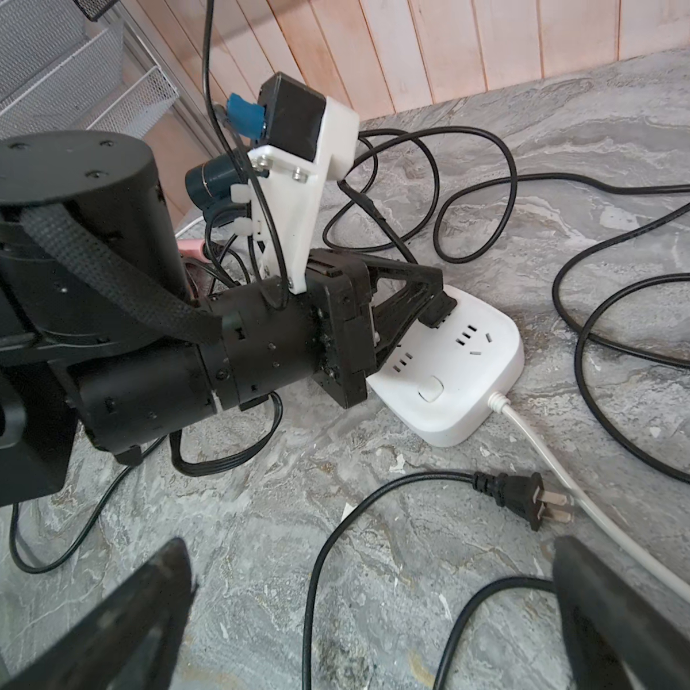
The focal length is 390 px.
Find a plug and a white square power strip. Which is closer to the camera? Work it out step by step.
Plug: at (521, 494), depth ≈ 21.2 cm
White square power strip: at (456, 363), depth ≈ 26.6 cm
Depths: 21.2 < 26.6
Answer: plug
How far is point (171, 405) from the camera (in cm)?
17.3
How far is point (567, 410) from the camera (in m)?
0.25
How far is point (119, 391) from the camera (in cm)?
16.1
